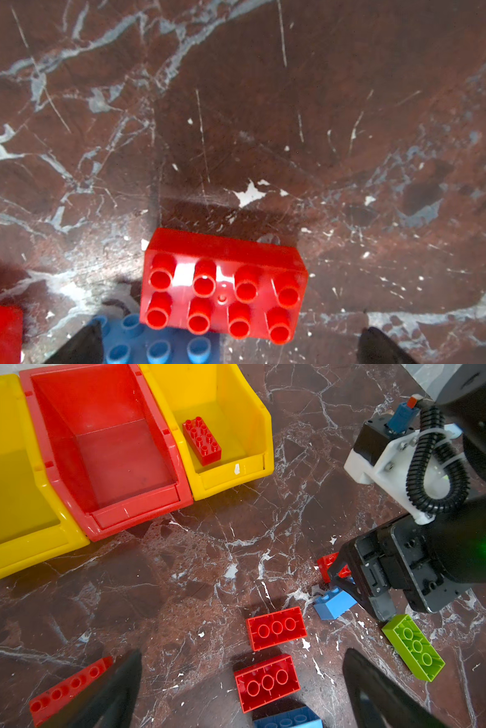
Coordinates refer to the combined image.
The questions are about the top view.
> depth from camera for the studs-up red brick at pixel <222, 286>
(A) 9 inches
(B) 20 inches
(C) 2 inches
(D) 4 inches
(D) 4 inches
